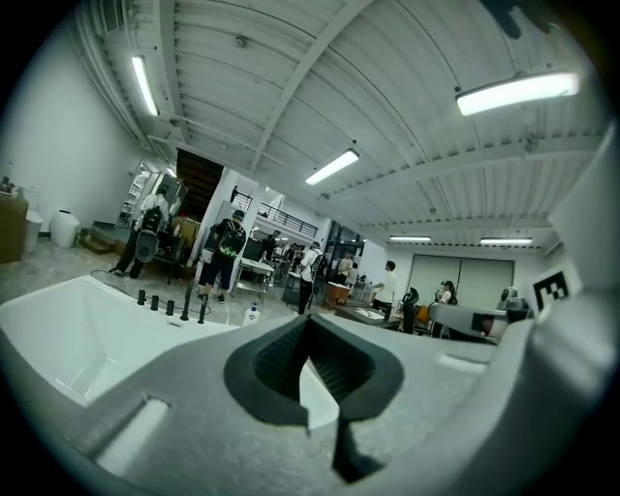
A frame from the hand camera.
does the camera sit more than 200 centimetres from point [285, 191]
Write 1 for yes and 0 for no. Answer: 1
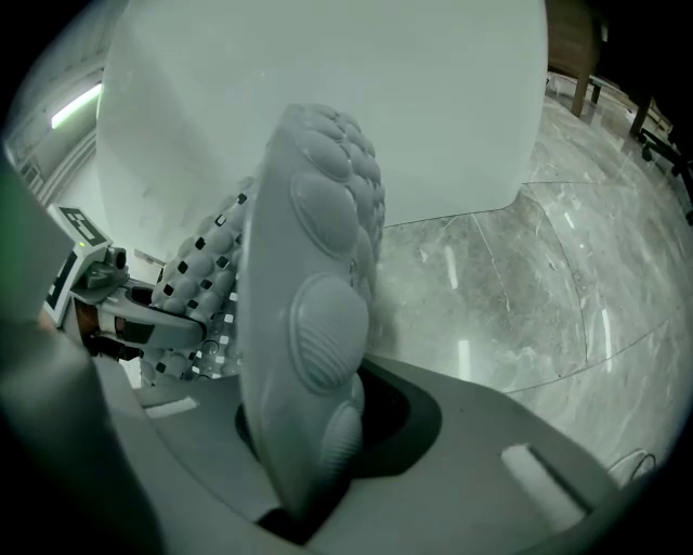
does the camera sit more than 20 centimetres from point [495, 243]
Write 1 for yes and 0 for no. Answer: 1
